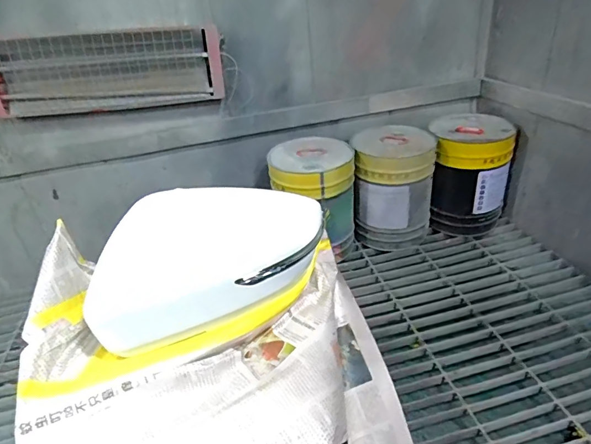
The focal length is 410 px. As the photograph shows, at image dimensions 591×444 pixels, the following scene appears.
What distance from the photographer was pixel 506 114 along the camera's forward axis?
1.27 meters

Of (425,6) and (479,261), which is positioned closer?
(425,6)

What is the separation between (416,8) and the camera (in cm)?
112.4

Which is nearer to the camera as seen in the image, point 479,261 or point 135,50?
point 135,50

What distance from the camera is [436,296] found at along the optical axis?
115.6 cm

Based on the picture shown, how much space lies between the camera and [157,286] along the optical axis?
43.5 centimetres

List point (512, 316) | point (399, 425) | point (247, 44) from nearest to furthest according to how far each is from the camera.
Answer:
point (399, 425)
point (512, 316)
point (247, 44)

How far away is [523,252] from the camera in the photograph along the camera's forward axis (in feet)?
4.10

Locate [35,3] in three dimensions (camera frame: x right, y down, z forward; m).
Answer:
(-0.634, -0.533, 1.002)

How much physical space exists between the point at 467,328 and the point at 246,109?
92.0 cm

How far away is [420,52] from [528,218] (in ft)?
2.11

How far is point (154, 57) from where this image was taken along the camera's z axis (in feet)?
3.48

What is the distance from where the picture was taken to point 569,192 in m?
1.25

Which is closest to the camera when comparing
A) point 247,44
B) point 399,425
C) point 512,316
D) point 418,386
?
point 399,425

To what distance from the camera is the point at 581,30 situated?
36.54 inches

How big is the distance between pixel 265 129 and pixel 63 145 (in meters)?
0.58

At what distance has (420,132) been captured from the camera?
49.67 inches

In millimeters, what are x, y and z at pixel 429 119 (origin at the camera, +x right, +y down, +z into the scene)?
(455, -349, 1398)

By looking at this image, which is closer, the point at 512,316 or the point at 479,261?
the point at 512,316

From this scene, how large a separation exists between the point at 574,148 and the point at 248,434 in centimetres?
118.7

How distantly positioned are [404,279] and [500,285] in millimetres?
264

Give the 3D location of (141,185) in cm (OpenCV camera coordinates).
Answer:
(-47.7, -11.4, 127.6)

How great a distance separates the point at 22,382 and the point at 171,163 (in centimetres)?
95.5
